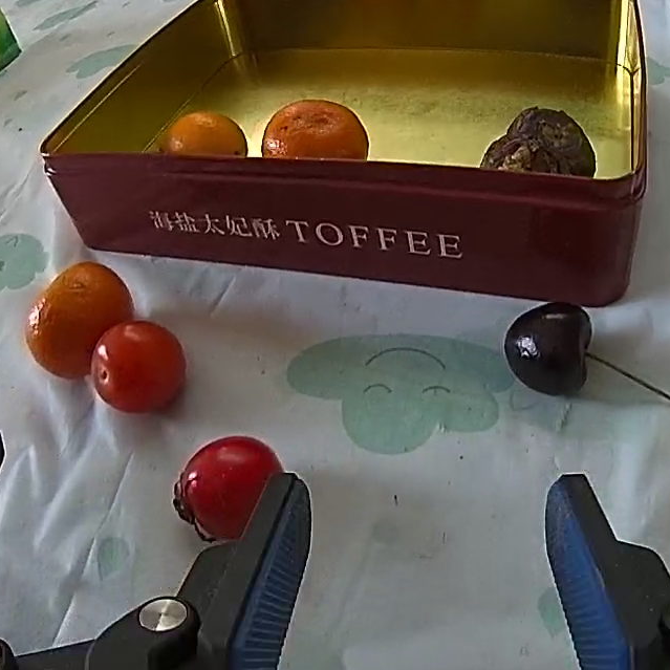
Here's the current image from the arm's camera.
Q: the move from the orange seen at 83,302 to the dark cherry seen at 548,340 in camera left/right, up/down, forward/back?
A: 5.9 inches left, 0.5 inches down, 0.4 inches back B: 5.9 inches right, 0.5 inches down, 0.4 inches back
A: B
Q: In the robot's view, is the dark cherry wider than 2 inches?
A: No B: Yes
A: A
